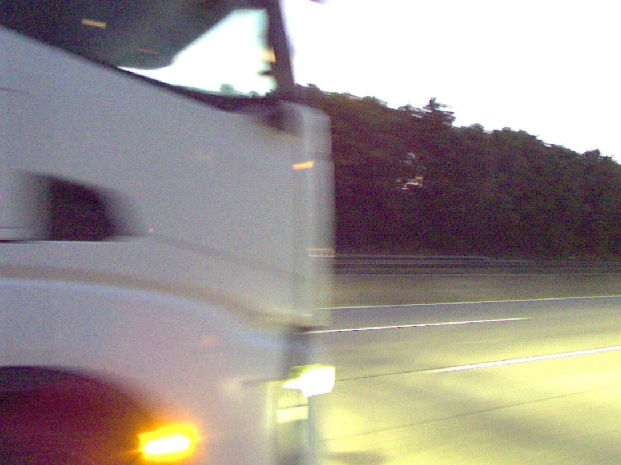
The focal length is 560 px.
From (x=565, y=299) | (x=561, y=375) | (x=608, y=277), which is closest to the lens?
(x=561, y=375)

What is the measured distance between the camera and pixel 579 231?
238 ft

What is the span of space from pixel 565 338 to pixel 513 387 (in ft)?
16.0

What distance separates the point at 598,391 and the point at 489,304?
442 inches

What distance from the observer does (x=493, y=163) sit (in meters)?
55.6

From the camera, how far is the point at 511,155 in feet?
199

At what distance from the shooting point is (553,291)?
22216mm

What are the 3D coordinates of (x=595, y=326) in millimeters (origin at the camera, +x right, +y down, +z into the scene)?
(6250, 2003, 12831)

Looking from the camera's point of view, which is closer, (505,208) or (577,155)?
(505,208)

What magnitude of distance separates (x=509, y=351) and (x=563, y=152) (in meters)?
68.5

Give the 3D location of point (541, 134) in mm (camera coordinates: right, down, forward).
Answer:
(26626, -10787, 67892)

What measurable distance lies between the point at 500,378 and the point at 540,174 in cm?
5968

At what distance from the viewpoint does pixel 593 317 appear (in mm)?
14641

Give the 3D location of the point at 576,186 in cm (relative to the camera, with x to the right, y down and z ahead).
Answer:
(3048, -504, 6759)

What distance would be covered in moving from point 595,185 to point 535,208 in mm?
15349

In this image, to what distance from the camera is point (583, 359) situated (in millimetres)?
8677

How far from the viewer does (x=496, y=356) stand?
8.62 metres

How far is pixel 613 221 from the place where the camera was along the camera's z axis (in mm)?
76455

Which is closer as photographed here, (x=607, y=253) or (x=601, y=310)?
(x=601, y=310)

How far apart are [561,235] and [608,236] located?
1058 centimetres

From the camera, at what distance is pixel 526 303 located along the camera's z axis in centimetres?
1848

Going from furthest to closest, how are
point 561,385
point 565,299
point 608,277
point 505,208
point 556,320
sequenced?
point 505,208 > point 608,277 > point 565,299 > point 556,320 > point 561,385

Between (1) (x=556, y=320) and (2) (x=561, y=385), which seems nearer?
(2) (x=561, y=385)
